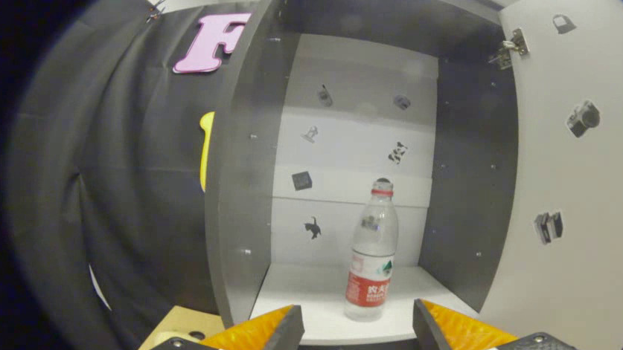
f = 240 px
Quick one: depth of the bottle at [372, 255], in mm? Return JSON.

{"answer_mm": 281}

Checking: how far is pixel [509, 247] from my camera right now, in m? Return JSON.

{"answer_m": 0.225}

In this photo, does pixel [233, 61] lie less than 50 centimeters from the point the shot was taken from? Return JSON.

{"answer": true}

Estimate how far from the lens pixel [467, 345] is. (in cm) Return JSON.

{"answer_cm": 6.4}

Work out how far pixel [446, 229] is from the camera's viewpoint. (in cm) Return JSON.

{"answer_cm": 40.5}

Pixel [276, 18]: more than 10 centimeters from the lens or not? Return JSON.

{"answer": true}

